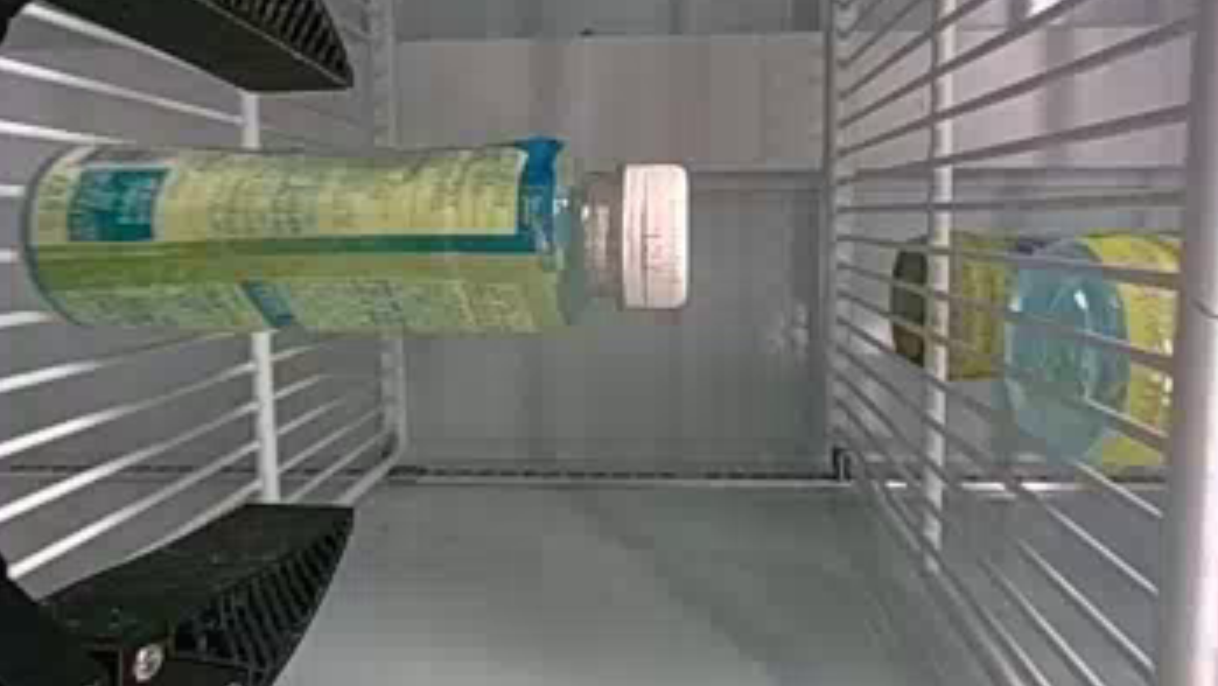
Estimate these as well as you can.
If a vertical line swept across the image from right to left, which would it hit last: the white cap at pixel (656, 183) or the bottle at pixel (428, 239)?
Answer:
The bottle
Answer false or true: the white cap at pixel (656, 183) would be the shorter one if set beside the bottle at pixel (428, 239).
Answer:
True
Which side of the white cap at pixel (656, 183) is the midpoint between the bottle at pixel (428, 239) and the white cap at pixel (656, 183), right or left?
Answer:
Left
With the bottle at pixel (428, 239) in the right hand and the white cap at pixel (656, 183) in the left, each pinched across its width, which hand has the larger gap between its fingers, right arm or left arm?
Answer:
Right arm
